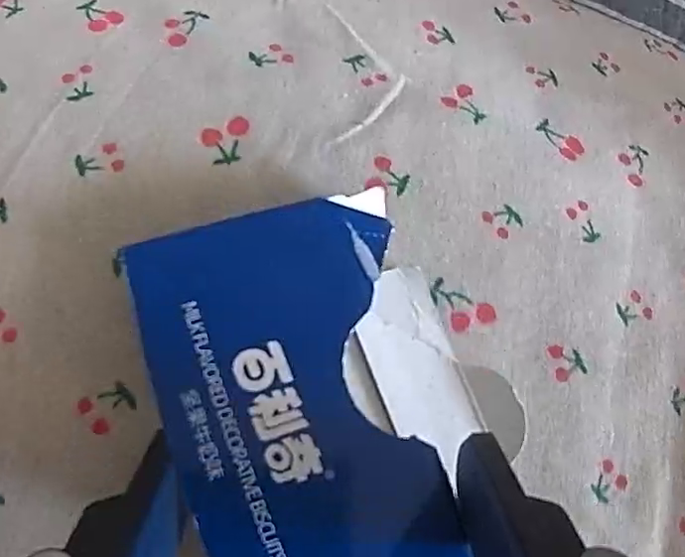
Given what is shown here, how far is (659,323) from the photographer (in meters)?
0.167

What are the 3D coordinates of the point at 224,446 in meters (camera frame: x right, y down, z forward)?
(-0.021, 0.029, 0.103)

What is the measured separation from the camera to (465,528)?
10.0 cm

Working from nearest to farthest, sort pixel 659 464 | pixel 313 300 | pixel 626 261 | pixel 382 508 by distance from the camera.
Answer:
pixel 382 508
pixel 313 300
pixel 659 464
pixel 626 261

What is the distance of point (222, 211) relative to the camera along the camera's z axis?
153 mm

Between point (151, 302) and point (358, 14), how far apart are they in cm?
12.9

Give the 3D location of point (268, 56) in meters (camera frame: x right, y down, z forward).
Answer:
(-0.022, -0.069, 0.179)

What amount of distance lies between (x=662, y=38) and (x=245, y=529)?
264 mm

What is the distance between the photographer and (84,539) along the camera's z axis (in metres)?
0.077

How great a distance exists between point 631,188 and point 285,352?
138 mm

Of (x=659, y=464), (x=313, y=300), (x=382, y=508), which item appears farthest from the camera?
(x=659, y=464)

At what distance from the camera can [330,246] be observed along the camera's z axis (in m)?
0.129

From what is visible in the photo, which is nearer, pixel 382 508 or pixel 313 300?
pixel 382 508

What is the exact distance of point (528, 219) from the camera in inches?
6.81

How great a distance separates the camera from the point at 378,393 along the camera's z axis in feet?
0.368

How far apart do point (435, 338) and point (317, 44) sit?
109 mm

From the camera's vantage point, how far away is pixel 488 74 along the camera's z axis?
0.195 metres

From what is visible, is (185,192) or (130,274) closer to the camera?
(130,274)

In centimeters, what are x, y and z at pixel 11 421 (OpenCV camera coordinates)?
(-7.4, 3.2, 11.9)

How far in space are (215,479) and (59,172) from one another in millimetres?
96

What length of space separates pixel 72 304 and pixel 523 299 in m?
0.116

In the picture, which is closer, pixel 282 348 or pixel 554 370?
pixel 282 348

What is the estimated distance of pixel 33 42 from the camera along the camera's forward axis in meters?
0.165
